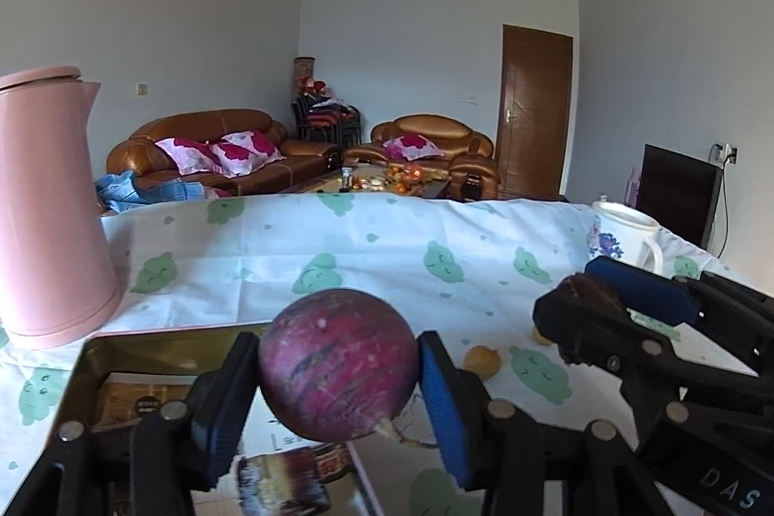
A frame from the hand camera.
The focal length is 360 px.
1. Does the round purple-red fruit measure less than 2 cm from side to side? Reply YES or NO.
NO
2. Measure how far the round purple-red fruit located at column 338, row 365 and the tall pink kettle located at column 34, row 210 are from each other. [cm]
27.2 cm
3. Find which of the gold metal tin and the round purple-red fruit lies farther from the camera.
The gold metal tin
